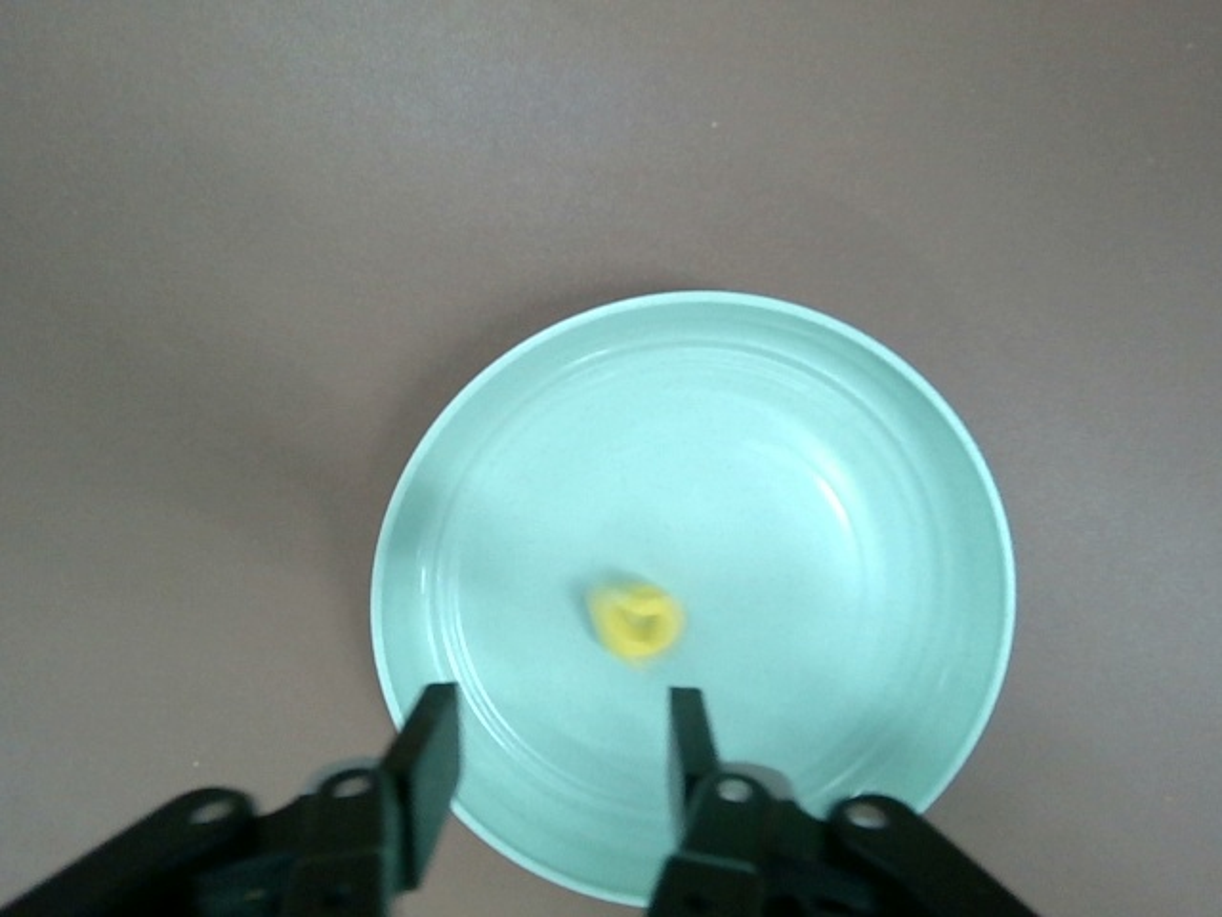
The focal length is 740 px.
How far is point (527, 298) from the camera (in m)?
0.239
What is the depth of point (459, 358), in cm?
24.1
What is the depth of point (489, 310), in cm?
23.9
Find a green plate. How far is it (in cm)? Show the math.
Pixel: (728, 449)
Opposite edges: (383, 684), (992, 481)
Size in pixels = √((992 - 383)² + (684 - 481)²) = 642 px
Actual size ≈ 19.7 cm
Depth = focal length × actual size / size in pixels = 740 × 19.7 / 642 = 22.7 cm
